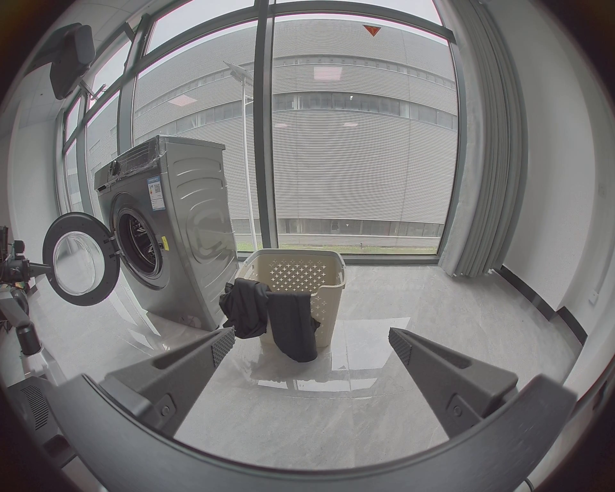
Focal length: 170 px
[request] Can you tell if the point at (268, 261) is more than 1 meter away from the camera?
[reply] No
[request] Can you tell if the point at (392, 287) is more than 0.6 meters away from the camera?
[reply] Yes
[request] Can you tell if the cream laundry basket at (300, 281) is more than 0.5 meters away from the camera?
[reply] Yes
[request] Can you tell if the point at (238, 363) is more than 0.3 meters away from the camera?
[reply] Yes
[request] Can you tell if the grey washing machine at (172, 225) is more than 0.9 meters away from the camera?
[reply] No
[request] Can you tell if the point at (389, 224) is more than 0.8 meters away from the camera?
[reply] Yes
